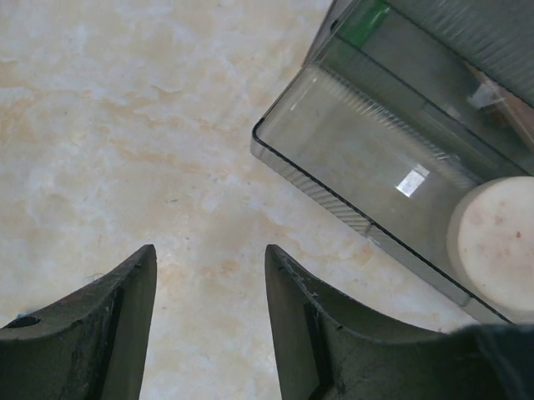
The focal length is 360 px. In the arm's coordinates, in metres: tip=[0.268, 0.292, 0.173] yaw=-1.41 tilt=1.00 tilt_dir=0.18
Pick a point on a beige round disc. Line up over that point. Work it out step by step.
Beige round disc: pixel (511, 225)
Where the gripper would land: (217, 251)
Offset right in the image ≈ 0.192 m
Offset up in the image ≈ 0.017 m
Image right, in the arm's axes = (cos(yaw), sin(yaw)) = (cos(-1.41), sin(-1.41)) = (0.160, -0.987)
Image up, in the arm's axes = (-sin(yaw), cos(yaw)) = (0.987, 0.160)
Move = offset right × image right + offset up × image up = 0.192 × (0.160, -0.987) + 0.017 × (0.987, 0.160) = (0.047, -0.187) m
Target = tip + move = (0.268, 0.292) + (0.047, -0.187) = (0.315, 0.105) m
Distance to move = √(0.047² + (-0.187)²) = 0.193 m
Lined up before moving (within 0.02 m)? 0.193 ≥ 0.02, so no
